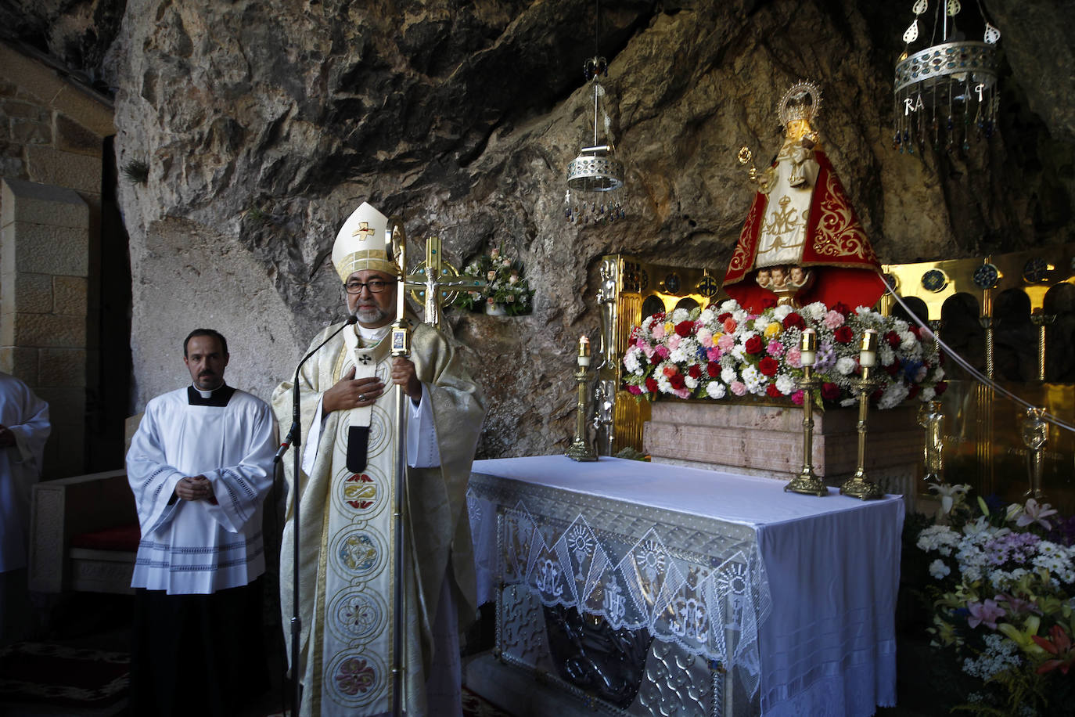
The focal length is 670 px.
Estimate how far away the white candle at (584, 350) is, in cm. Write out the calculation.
Endpoints: (583, 335), (583, 367)
Real size ≈ 21.8 cm
Apparent size = 367 − 335 = 32 px
Depth = focal length × real size ÷ apparent size = 670 × 21.8 ÷ 32 = 456.4 cm
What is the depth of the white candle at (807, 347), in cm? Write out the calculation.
Endpoints: (808, 328), (808, 366)
Real size ≈ 18.4 cm
Apparent size = 366 − 328 = 38 px
Depth = focal length × real size ÷ apparent size = 670 × 18.4 ÷ 38 = 324.4 cm
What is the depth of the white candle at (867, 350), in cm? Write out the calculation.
Endpoints: (870, 328), (866, 367)
Real size ≈ 18.1 cm
Apparent size = √((870 − 866)² + (367 − 328)²) = 39 px
Depth = focal length × real size ÷ apparent size = 670 × 18.1 ÷ 39 = 310.9 cm
